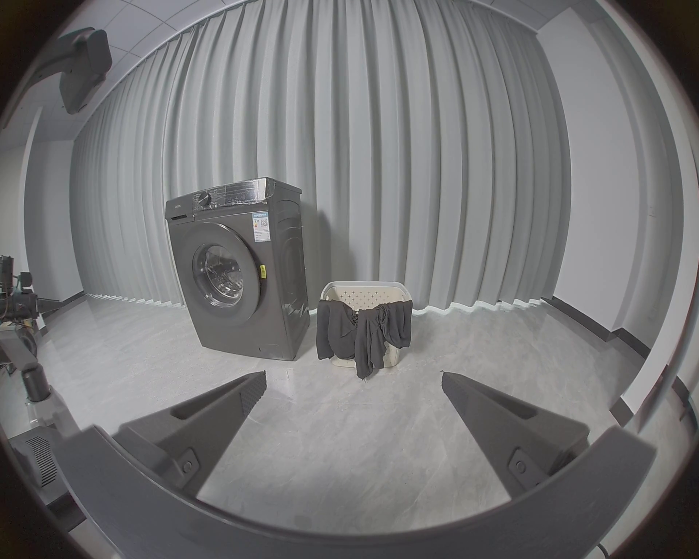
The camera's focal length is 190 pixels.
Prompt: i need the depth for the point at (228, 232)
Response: around 63.4 centimeters

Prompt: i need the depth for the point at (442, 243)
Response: around 120.2 centimeters

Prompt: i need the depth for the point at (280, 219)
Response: around 74.0 centimeters

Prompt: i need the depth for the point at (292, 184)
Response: around 108.7 centimeters

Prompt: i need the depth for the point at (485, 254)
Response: around 118.5 centimeters

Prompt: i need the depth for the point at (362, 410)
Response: around 63.1 centimeters

